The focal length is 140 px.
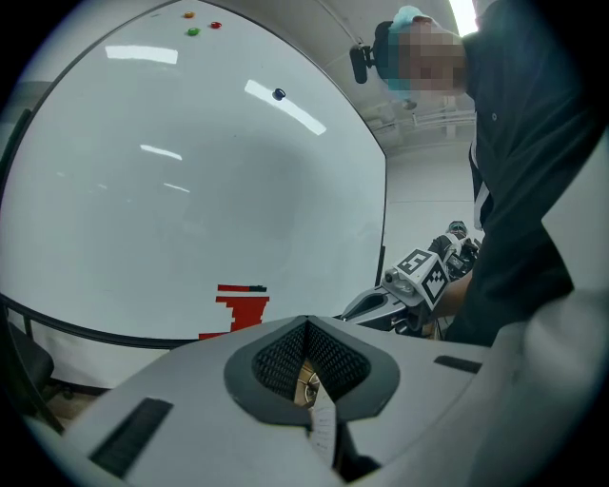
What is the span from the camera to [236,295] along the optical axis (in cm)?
24.1

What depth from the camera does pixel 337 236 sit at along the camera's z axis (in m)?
0.43

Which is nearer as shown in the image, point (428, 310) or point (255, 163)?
point (428, 310)

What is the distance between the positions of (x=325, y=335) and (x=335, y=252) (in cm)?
36.3

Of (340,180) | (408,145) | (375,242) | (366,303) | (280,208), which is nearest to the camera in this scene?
(366,303)

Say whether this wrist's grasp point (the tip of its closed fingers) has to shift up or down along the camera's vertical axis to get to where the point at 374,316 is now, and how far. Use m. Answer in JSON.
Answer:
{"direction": "down", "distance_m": 0.054}

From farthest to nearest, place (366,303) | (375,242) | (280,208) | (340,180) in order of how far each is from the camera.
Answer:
(375,242) → (340,180) → (280,208) → (366,303)

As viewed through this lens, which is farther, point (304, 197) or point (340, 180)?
point (340, 180)

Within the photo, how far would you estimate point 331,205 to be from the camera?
16.11 inches

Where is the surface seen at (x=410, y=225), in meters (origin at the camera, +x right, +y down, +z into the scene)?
(1.525, -0.258, 1.794)

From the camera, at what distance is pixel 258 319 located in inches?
10.68

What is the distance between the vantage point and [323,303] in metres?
0.41

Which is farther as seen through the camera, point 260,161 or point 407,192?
point 407,192

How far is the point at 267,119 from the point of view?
25.4 cm

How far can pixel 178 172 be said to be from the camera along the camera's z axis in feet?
0.54

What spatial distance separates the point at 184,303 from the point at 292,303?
9.00 inches

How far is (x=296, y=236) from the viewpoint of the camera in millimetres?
332

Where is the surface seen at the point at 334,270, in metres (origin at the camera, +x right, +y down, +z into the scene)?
(0.092, 0.084, 0.436)

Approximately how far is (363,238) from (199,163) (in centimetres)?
56.4

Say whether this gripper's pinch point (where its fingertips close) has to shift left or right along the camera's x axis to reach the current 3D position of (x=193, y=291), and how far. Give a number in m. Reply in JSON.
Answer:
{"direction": "left", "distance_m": 0.186}

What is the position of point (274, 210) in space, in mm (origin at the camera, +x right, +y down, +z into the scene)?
(-63, -68, 288)

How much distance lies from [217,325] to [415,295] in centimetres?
32.9

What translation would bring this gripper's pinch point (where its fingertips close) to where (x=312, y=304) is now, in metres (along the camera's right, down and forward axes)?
(0.013, 0.116, 0.269)

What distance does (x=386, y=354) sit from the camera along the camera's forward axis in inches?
2.03

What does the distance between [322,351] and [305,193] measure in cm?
32.6

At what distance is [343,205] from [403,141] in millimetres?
2451

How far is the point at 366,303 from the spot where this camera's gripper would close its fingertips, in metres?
0.17
